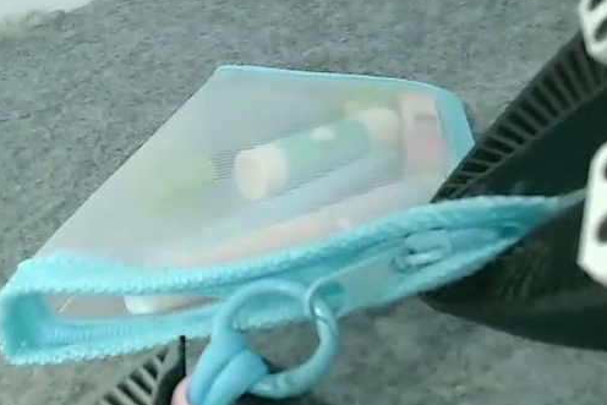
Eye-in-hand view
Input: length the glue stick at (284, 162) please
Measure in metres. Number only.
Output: 0.075
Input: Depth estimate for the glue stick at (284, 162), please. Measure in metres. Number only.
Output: 0.235
